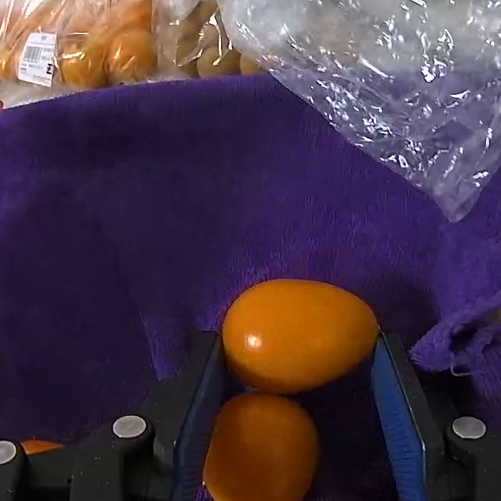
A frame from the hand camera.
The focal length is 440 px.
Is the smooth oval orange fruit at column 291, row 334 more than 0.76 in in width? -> yes
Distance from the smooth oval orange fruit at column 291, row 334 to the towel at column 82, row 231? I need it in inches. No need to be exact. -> 5
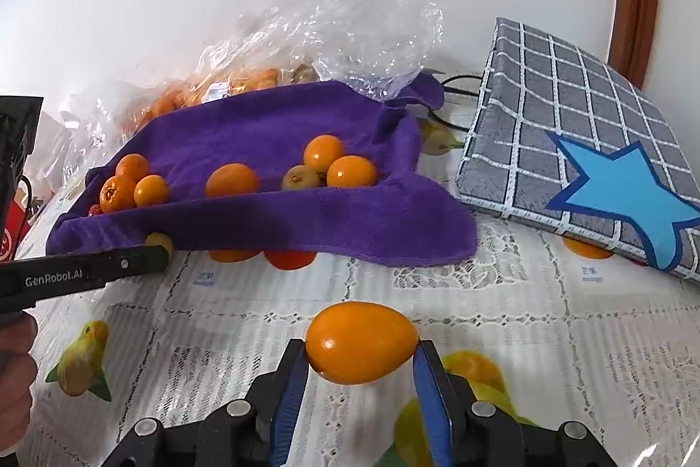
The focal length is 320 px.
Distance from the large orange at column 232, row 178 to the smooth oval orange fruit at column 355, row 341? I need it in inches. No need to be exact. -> 6
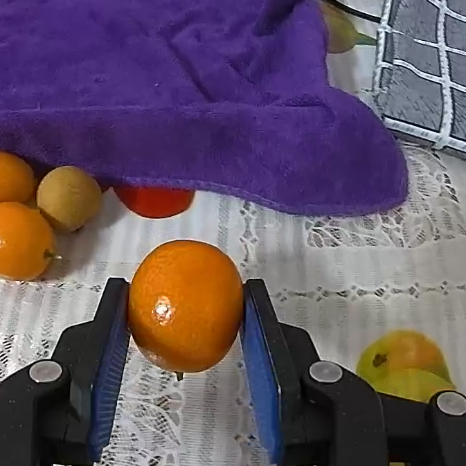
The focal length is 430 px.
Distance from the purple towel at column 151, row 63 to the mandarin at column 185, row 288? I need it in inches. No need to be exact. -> 6
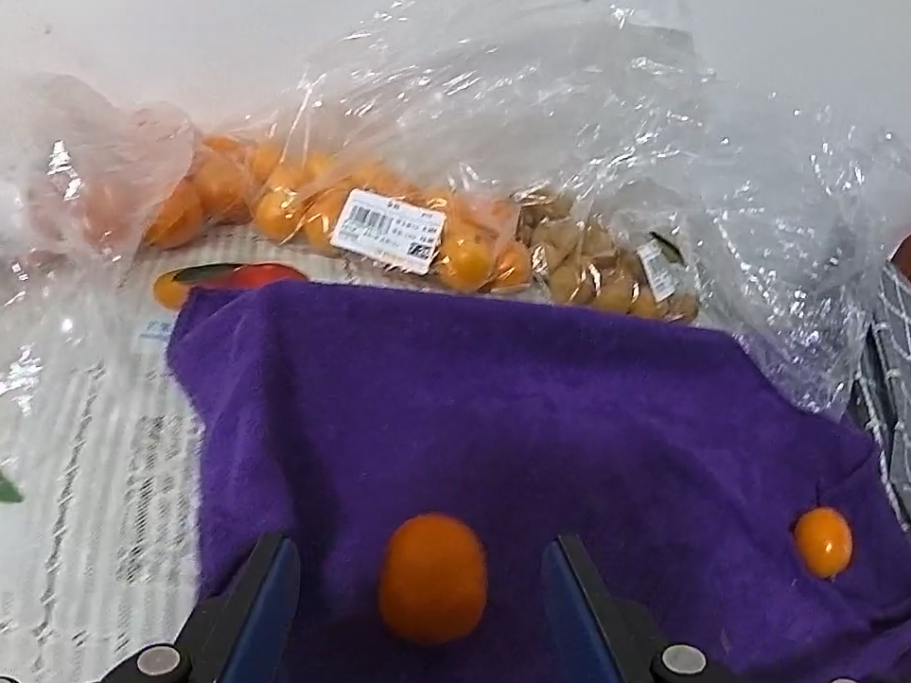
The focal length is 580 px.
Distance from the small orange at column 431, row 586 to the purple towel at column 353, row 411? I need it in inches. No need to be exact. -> 4
